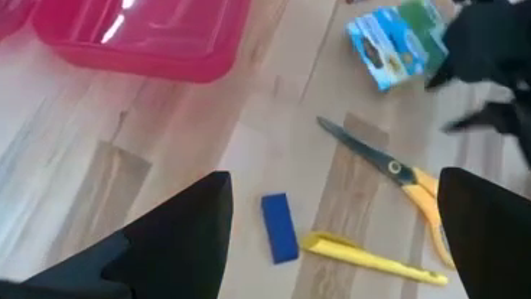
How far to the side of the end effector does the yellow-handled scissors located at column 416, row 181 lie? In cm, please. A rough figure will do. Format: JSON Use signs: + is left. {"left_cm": -10}
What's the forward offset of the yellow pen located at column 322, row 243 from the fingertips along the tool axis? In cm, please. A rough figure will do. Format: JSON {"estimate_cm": 20}
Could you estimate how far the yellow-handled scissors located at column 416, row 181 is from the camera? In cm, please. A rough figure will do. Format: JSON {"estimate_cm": 42}
